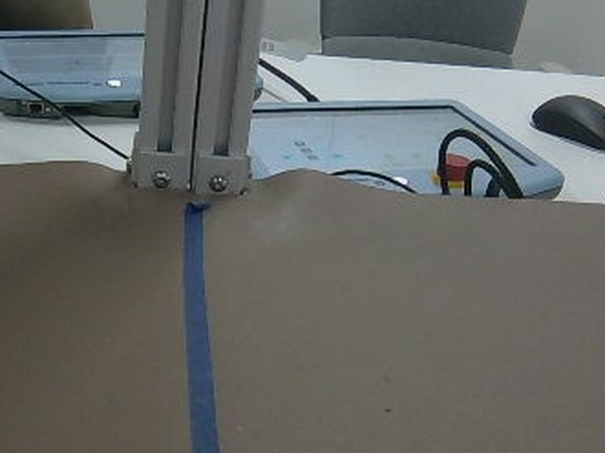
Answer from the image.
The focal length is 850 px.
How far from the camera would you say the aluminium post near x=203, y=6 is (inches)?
17.7 inches
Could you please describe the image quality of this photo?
Slightly soft and grainy
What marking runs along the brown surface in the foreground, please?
A strip of blue tape
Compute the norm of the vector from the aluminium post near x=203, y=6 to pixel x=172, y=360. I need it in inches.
7.8 inches
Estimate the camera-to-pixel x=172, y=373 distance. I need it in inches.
13.5 inches
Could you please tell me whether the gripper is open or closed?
I can't tell, because no gripper fingers are clearly visible in this photo.
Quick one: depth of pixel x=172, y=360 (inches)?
13.8 inches
